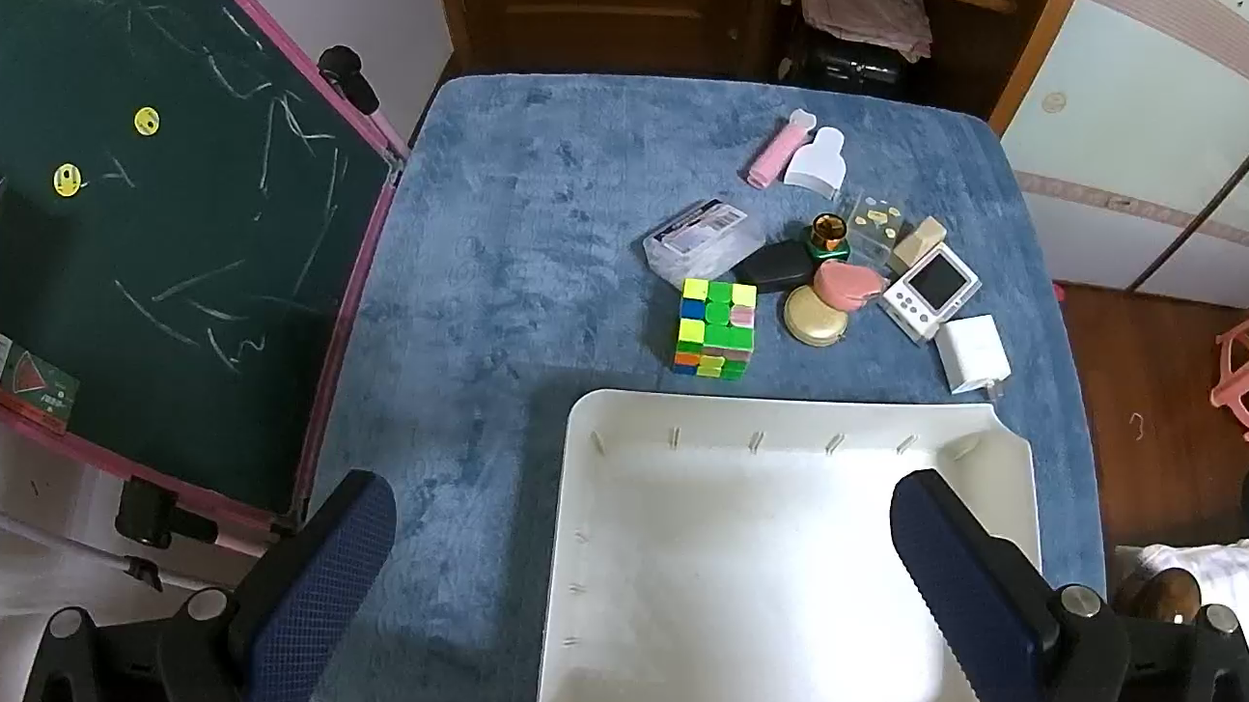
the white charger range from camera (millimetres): 423
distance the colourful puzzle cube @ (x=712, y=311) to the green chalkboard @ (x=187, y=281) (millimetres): 465
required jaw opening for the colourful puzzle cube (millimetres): 53
